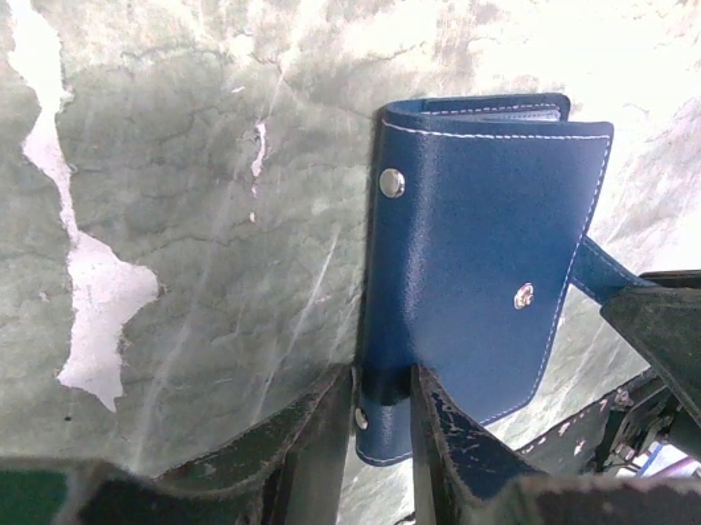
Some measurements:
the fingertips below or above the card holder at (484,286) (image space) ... below
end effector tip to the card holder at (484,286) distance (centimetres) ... 4
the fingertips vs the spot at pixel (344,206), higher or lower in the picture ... lower
